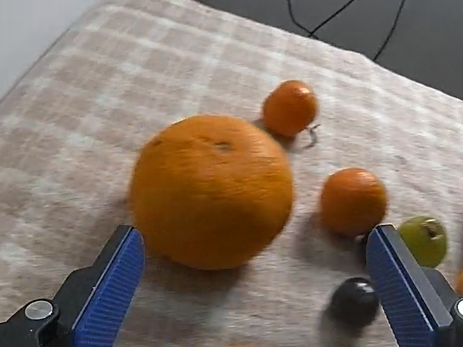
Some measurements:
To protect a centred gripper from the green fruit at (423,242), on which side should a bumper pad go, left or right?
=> Right.
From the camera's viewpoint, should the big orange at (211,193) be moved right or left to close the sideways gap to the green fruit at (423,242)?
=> Right.
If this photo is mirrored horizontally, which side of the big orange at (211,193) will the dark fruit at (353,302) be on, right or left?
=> Left.
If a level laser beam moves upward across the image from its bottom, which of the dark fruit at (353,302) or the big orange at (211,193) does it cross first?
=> The dark fruit.
